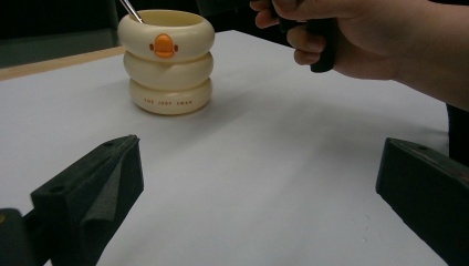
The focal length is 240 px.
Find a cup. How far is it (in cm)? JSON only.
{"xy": [168, 59], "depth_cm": 23.9}
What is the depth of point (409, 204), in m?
0.08
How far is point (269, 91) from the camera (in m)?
0.37
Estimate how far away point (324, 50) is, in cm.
23.4
